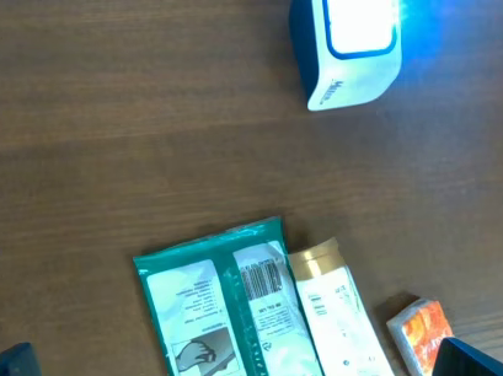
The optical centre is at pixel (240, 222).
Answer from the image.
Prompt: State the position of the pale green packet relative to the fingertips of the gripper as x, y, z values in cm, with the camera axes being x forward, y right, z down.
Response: (25.5, 0.5, 10.0)

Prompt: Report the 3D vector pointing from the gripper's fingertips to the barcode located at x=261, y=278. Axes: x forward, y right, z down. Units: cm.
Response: (27.7, 2.0, 1.9)

